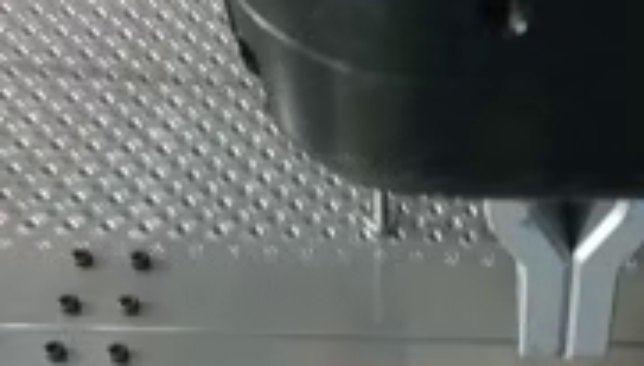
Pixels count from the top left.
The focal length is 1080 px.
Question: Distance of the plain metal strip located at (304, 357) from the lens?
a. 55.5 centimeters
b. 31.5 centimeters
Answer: a

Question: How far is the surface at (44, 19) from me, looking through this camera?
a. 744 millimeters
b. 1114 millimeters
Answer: a

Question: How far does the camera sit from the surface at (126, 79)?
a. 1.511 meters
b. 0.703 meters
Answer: b

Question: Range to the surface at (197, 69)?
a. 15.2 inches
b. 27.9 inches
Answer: b

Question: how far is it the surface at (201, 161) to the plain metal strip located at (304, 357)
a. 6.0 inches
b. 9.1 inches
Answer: a

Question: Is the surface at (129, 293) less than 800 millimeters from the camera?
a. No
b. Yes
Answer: b

